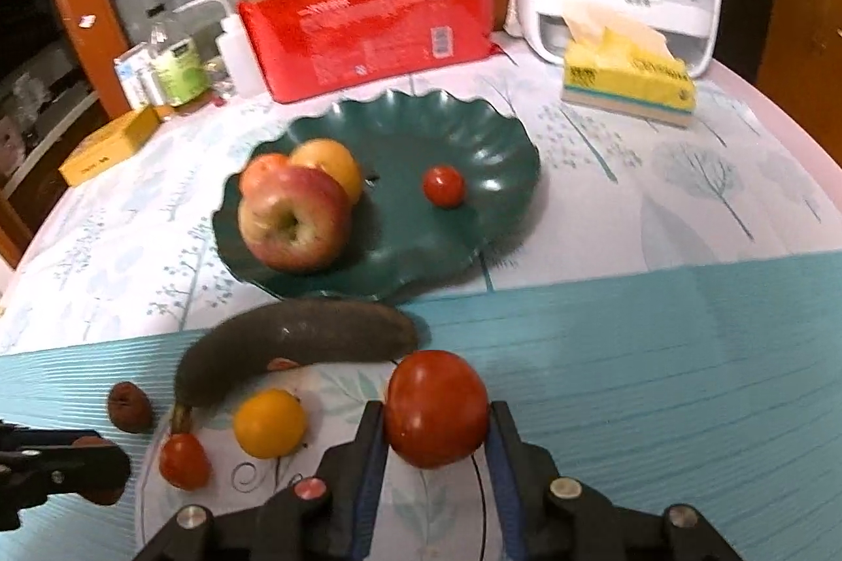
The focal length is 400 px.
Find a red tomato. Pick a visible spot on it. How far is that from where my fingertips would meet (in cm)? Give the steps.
Where the fingertips would meet: at (438, 419), depth: about 12.9 cm
Red tomato: at (438, 408), depth: about 10.8 cm
Forward = object depth - fingertip depth = 10.8 - 12.9 = -2.1 cm
Right of the fingertips: about 0.0 cm
Down from the fingertips: about -0.9 cm
Straight-line distance = sqrt(forward^2 + right^2 + down^2) = sqrt((-2.1)^2 + 0.0^2 + (-0.9)^2) = 2.3 cm
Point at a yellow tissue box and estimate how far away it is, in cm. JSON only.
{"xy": [631, 81], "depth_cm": 29.9}
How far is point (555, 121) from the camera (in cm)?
32.5
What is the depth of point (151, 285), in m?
0.265
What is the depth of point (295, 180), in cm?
19.8
